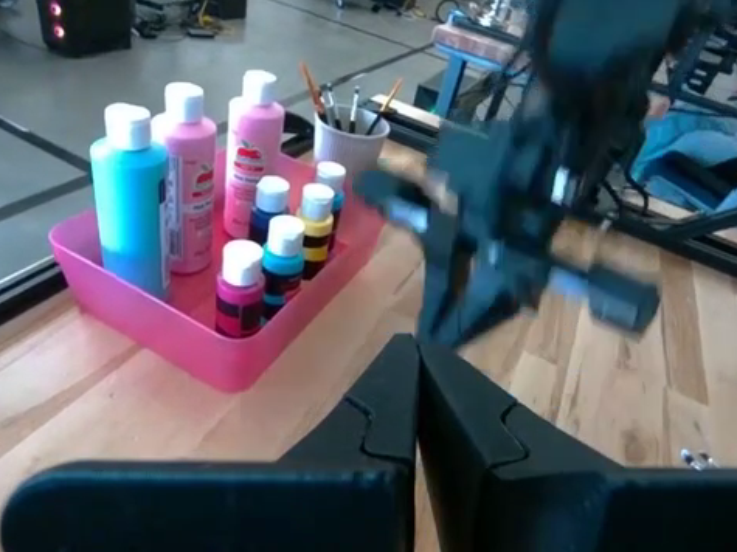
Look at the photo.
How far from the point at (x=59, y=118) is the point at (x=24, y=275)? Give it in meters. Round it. 2.49 m
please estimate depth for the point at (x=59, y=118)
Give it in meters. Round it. 2.43 m
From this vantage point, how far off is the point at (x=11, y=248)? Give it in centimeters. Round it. 165 cm
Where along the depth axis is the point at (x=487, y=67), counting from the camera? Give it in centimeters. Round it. 173 cm
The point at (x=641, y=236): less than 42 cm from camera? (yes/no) no
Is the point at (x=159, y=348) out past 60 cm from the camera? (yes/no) no
